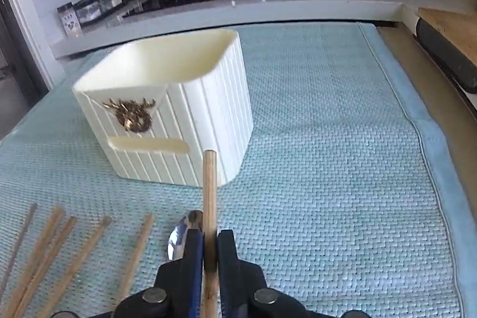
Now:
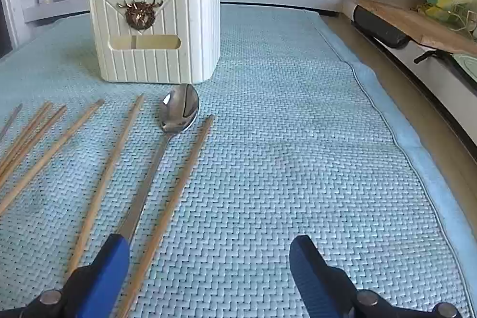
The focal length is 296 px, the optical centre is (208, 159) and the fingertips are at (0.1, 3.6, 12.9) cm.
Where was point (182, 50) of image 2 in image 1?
[193, 154]
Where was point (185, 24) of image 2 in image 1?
[189, 126]
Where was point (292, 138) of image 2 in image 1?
[324, 291]
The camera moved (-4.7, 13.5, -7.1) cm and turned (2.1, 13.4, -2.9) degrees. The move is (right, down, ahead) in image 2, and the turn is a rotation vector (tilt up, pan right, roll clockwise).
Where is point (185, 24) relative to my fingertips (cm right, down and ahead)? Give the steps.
Match in image 1: (189, 126)
Lens distortion: too large to triangulate
Depth ≈ 31.5 cm
Right of the camera ≈ -2.6 cm
Down from the camera ≈ -15.5 cm
Offset = (right, down, depth) - fingertips = (-2.6, -15.5, 31.5) - (0.1, 3.6, 12.9) = (-2.7, -19.1, 18.6) cm
Between the fingers? no
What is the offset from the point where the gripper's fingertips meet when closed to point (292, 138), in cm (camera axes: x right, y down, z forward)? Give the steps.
Match in image 1: (324, 291)
Lens distortion: too large to triangulate
Depth ≈ 28.6 cm
Right of the camera ≈ 8.4 cm
Down from the camera ≈ -2.1 cm
Offset = (right, down, depth) - fingertips = (8.4, -2.1, 28.6) - (0.1, 3.6, 12.9) = (8.3, -5.7, 15.7) cm
Between the fingers? no
